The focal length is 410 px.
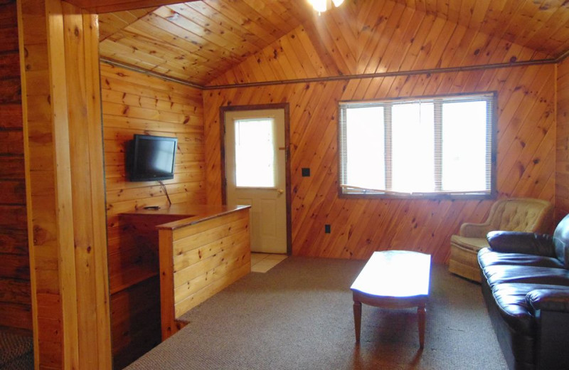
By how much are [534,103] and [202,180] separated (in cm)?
422

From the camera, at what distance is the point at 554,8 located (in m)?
3.45

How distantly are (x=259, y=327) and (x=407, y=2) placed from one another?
3953mm

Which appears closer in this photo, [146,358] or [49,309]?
[49,309]

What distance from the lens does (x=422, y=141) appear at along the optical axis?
197 inches

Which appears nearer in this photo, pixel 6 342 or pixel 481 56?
pixel 6 342

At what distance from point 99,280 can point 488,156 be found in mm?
4320

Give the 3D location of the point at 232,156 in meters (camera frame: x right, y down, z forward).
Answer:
(-0.72, -0.40, 5.82)

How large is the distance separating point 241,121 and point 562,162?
3857mm

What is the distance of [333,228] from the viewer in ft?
17.8

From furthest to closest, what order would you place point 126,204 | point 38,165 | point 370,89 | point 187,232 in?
1. point 370,89
2. point 126,204
3. point 187,232
4. point 38,165

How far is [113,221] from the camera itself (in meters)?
4.16

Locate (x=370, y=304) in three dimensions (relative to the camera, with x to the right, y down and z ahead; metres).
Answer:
(0.58, 0.80, 2.80)

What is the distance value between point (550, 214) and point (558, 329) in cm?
238

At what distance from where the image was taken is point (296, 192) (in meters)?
5.55

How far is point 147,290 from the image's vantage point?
4.26 m

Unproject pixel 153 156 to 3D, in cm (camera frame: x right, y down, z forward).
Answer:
(-144, -31, 454)

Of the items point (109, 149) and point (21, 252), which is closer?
point (21, 252)

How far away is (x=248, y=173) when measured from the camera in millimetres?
5793

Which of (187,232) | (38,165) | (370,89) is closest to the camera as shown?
(38,165)

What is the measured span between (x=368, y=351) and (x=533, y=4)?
3.20m

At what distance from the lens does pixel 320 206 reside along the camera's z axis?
5.46 meters

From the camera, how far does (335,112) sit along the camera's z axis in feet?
17.5
